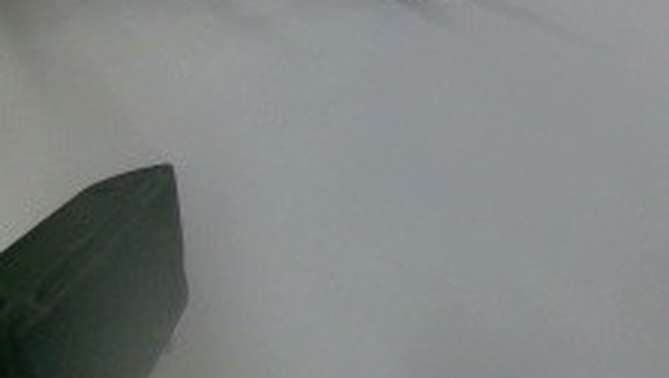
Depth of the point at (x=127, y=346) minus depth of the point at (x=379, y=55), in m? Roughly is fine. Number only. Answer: -0.25
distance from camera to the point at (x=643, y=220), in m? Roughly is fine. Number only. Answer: 0.23
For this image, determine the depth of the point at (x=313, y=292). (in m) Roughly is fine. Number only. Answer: 0.23
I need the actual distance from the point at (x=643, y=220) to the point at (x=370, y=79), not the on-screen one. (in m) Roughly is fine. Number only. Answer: 0.15
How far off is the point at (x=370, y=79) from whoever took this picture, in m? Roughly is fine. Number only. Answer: 0.32
